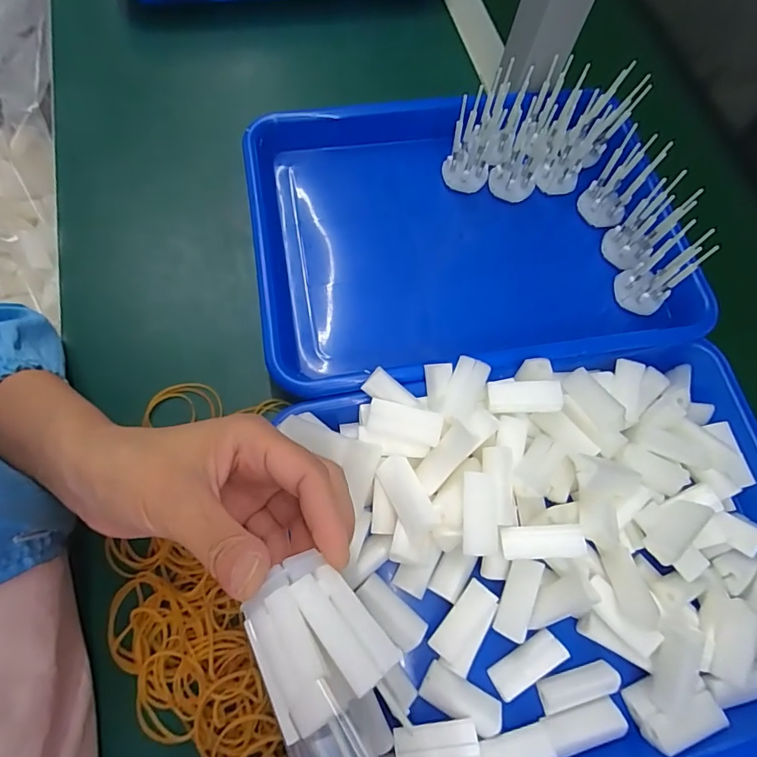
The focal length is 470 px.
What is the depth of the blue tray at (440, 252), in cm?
36.6
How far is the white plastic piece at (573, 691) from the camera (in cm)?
27.4
